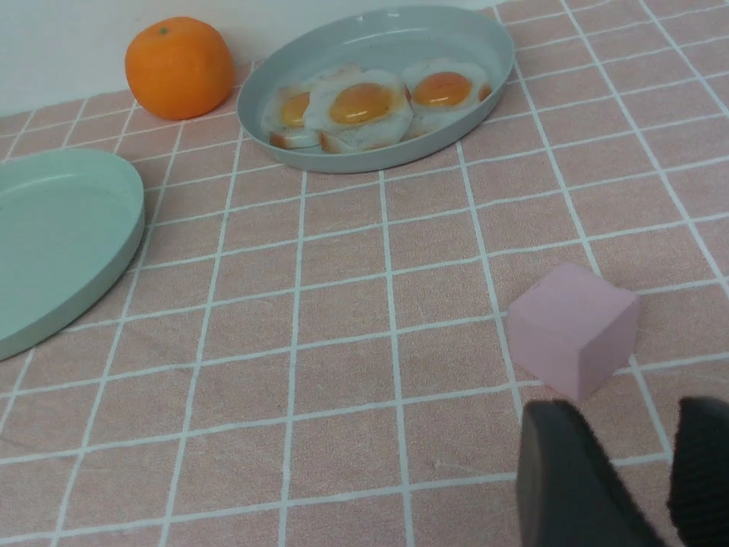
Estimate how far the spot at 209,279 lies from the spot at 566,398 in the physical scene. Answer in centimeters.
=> ~20.2 centimeters
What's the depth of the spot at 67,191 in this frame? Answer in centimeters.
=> ~47.6 centimeters
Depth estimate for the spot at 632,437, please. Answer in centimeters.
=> ~26.3 centimeters
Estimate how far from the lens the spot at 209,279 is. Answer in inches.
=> ~15.0 inches
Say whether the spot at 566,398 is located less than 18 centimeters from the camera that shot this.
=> no
